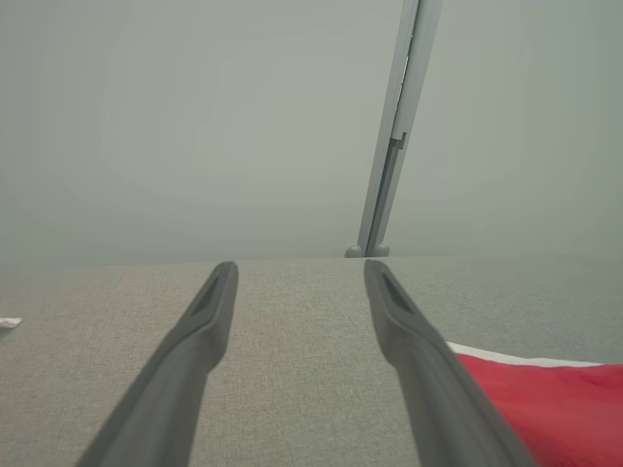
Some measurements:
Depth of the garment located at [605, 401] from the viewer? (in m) approx. 0.240 meters
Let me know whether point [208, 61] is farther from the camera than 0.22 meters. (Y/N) Y
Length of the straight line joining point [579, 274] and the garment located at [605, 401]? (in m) approx. 0.304 meters
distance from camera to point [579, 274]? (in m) approx. 0.478 meters
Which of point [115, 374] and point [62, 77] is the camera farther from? point [62, 77]
